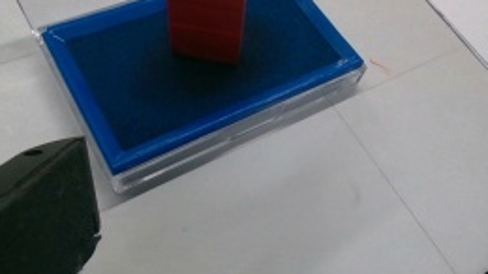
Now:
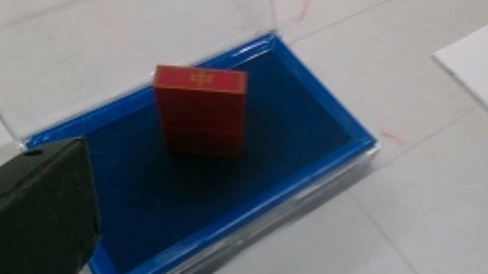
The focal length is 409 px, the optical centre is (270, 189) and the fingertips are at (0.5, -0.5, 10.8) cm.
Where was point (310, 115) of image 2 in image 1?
[305, 34]
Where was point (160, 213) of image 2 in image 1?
[161, 104]
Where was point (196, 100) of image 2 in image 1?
out of view
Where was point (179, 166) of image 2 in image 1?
[181, 66]
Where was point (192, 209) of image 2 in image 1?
[190, 104]
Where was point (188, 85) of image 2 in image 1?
out of view
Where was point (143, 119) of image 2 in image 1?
[150, 22]
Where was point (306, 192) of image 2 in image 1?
[294, 99]
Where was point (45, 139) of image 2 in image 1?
[61, 32]
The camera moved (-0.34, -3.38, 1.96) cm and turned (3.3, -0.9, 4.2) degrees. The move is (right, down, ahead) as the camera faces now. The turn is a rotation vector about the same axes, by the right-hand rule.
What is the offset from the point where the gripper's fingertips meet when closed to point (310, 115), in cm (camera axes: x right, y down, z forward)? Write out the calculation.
Match in image 1: (305, 34)
Lens distortion: small
Corrected for the turn = (305, 34) rotated by (-3.3, 0.9, -4.2) degrees = (300, 58)
Disparity in y = 58 − 115 = -57 px
Pixels from centre = 58 − 189 = -131 px
Depth = (focal length × move down − pixels from centre × move ahead) ÷ disparity = (409 × (-3.38) − (-131) × 1.96) ÷ (-57) = (-1382.42 − (-256.76)) ÷ (-57) = -1125.66 ÷ (-57) = 19.7 cm
Right of the camera = (x − centre x) × depth ÷ focal length = (310 − 270) × 19.7 ÷ 409 = 1.9 cm
Down from the camera = (y − centre y) × depth ÷ focal length = (115 − 189) × 19.7 ÷ 409 = -3.6 cm
Offset = (right, down, depth) − fingertips = (1.9, -3.6, 19.7) − (0.5, -0.5, 10.8) = (1.4, -3.1, 8.9) cm
If I closed now, would that point be between the fingertips? no
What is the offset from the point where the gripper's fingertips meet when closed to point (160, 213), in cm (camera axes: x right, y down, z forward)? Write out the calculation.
Match in image 1: (161, 104)
Lens distortion: small
Corrected for the turn = (161, 104) rotated by (-3.3, 0.9, -4.2) degrees = (164, 136)
Disparity in y = 136 − 213 = -77 px
Pixels from centre = 136 − 189 = -53 px
Depth = (focal length × move down − pixels from centre × move ahead) ÷ disparity = (409 × (-3.38) − (-53) × 1.96) ÷ (-77) = (-1382.42 − (-103.88)) ÷ (-77) = -1278.54 ÷ (-77) = 16.6 cm
Right of the camera = (x − centre x) × depth ÷ focal length = (160 − 270) × 16.6 ÷ 409 = -4.5 cm
Down from the camera = (y − centre y) × depth ÷ focal length = (213 − 189) × 16.6 ÷ 409 = 1.0 cm
Offset = (right, down, depth) − fingertips = (-4.5, 1.0, 16.6) − (0.5, -0.5, 10.8) = (-5.0, 1.5, 5.8) cm
If I closed now, would that point be between the fingertips? no
